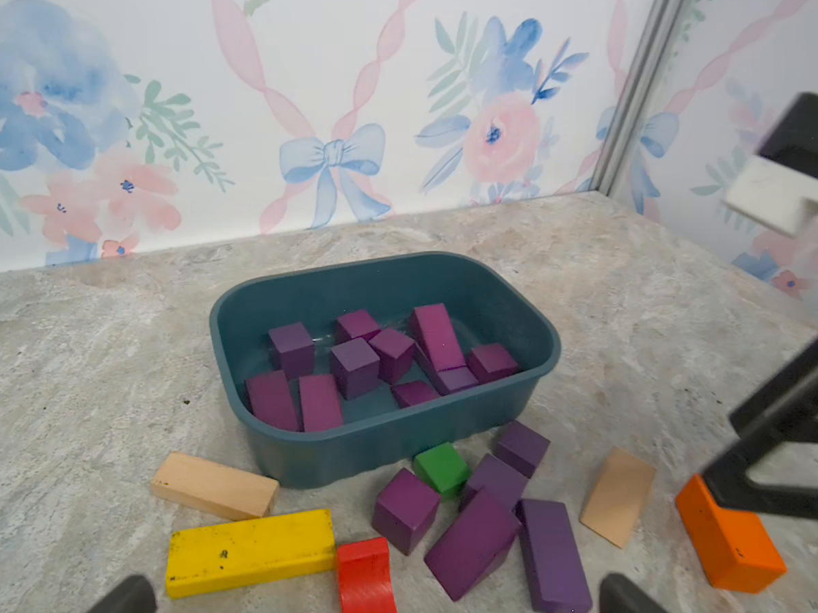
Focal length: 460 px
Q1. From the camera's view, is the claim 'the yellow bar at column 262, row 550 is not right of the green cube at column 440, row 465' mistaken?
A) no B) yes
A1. A) no

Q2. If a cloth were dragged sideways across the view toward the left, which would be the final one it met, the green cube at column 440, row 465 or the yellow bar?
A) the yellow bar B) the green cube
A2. A) the yellow bar

